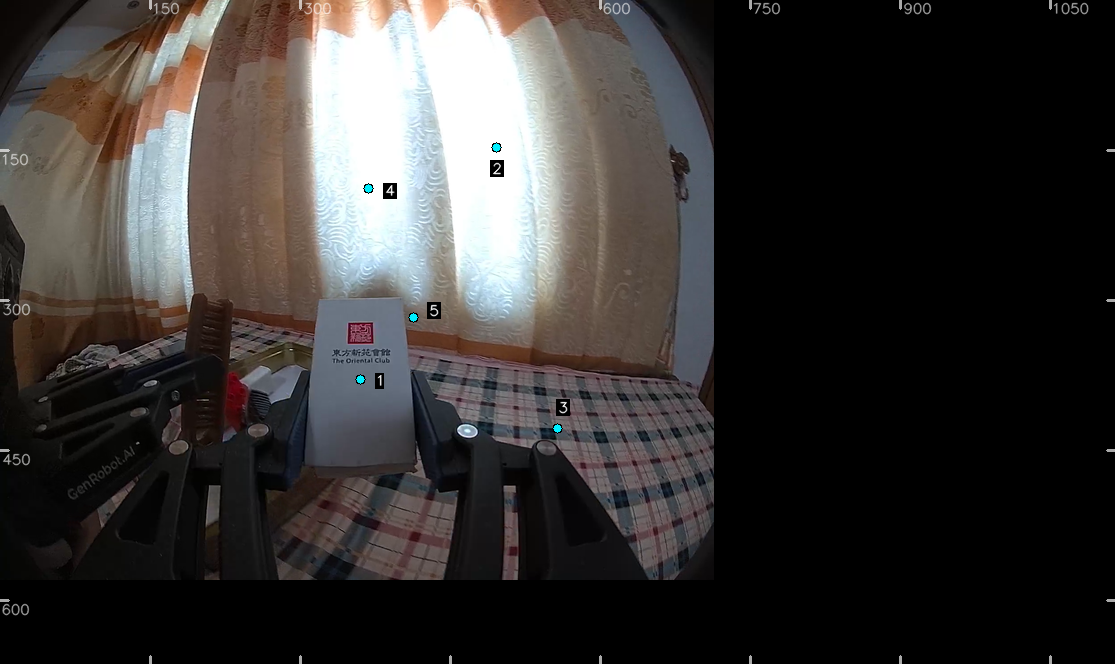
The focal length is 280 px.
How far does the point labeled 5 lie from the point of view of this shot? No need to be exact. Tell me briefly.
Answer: The point labeled 5 is at a depth of 50 centimetres.
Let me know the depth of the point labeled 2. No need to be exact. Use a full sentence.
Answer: Seen from the camera, the point labeled 2 lies at a depth of 35 centimetres.
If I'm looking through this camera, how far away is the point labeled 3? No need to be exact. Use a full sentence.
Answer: Looking through the camera, the point labeled 3 is about 25 centimetres away.
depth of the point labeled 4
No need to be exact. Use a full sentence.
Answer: Judging by eye, the point labeled 4 is 47 centimetres from the camera.
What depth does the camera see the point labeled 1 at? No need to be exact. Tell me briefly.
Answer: The depth at the point labeled 1 is 10 centimetres.
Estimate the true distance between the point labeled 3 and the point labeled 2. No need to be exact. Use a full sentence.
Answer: Going straight from the point labeled 3 to the point labeled 2 covers 43 centimetres.
